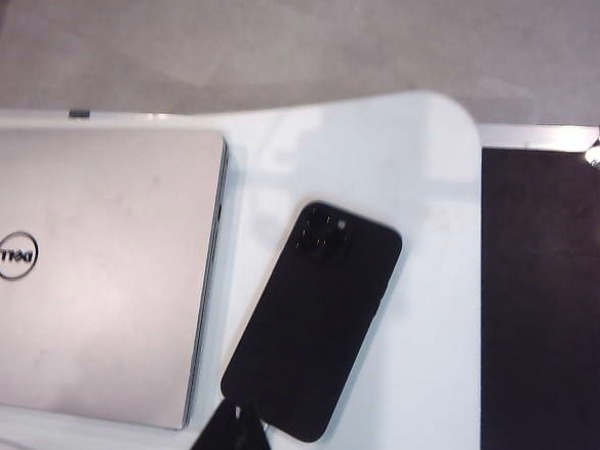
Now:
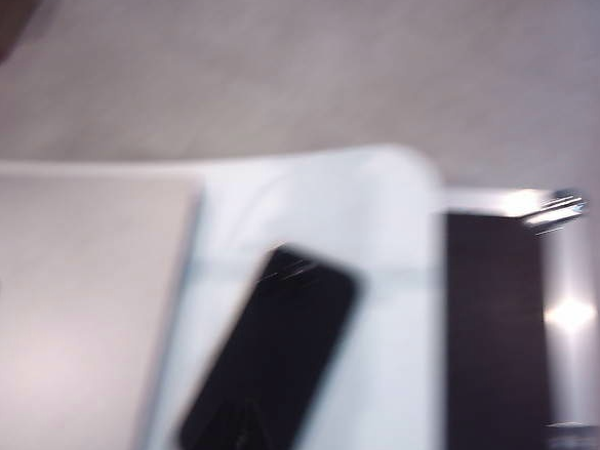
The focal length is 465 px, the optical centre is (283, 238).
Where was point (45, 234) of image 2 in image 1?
[78, 192]
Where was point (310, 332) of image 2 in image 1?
[341, 294]
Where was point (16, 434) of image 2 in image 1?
[66, 385]
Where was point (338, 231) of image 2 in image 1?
[372, 188]
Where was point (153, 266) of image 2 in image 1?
[184, 226]
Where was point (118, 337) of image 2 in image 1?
[154, 296]
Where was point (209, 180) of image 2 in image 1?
[238, 133]
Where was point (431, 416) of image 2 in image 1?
[461, 378]
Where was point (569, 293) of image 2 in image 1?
out of view
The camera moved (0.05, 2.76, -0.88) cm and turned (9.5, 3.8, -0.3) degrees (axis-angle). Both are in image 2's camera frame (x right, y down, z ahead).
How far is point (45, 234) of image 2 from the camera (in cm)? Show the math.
Match in image 1: (78, 192)
Lens distortion: small
Corrected for the turn = (78, 192) rotated by (-9.5, -3.8, 0.3) degrees = (41, 268)
Disparity in y = 268 - 234 = 34 px
Pixels from centre = 268 - 238 = 30 px
Depth = (focal length * move down - pixels from centre * move ahead) / disparity = (465 * 2.76 - 30 * (-0.88)) / 34 = (1283.4 - (-26.4)) / 34 = 1309.8 / 34 = 38.5 cm
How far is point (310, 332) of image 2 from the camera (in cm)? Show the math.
Match in image 1: (341, 294)
Lens distortion: small
Corrected for the turn = (341, 294) rotated by (-9.5, -3.8, 0.3) degrees = (311, 374)
Disparity in y = 374 - 332 = 42 px
Pixels from centre = 374 - 238 = 136 px
Depth = (focal length * move down - pixels from centre * move ahead) / disparity = (465 * 2.76 - 136 * (-0.88)) / 42 = (1283.4 - (-119.68)) / 42 = 1403.08 / 42 = 33.4 cm
